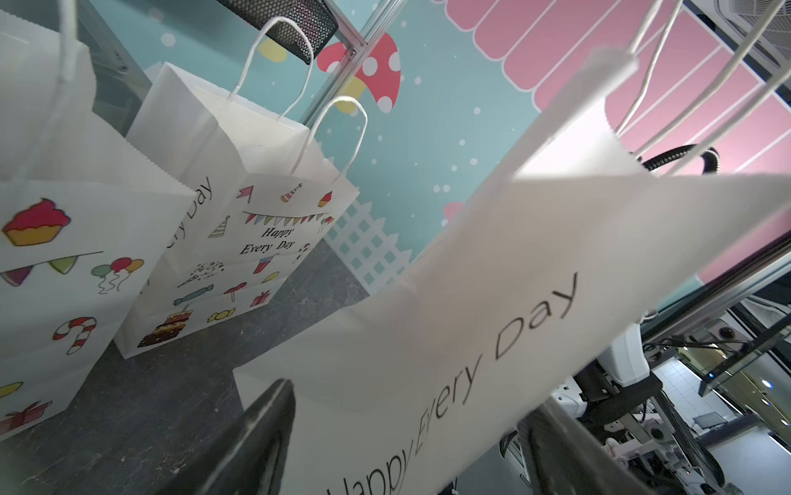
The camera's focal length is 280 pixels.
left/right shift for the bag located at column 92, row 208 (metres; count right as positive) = -0.153
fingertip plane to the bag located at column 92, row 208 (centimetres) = 6.7
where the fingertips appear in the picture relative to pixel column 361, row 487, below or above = above
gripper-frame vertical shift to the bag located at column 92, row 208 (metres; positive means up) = 0.039
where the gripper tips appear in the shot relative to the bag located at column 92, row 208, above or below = below
